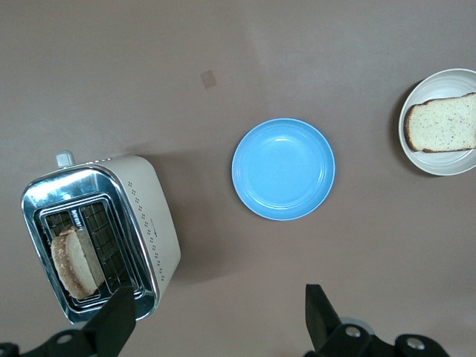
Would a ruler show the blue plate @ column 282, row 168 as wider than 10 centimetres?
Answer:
yes
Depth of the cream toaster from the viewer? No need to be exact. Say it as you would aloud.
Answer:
forty-five centimetres
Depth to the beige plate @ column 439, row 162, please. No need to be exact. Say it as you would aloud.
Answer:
fifty-six centimetres
